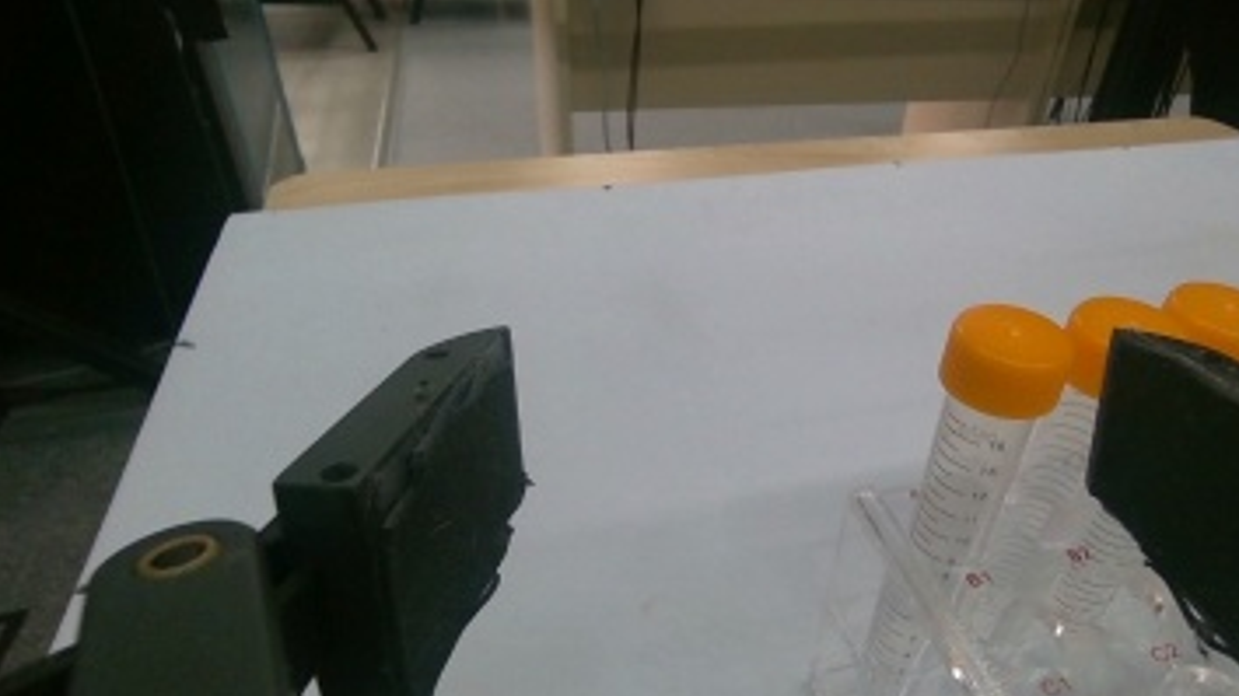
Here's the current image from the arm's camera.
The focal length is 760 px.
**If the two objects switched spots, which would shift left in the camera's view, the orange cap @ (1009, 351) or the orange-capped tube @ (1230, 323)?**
The orange-capped tube.

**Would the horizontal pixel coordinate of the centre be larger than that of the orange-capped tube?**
No.

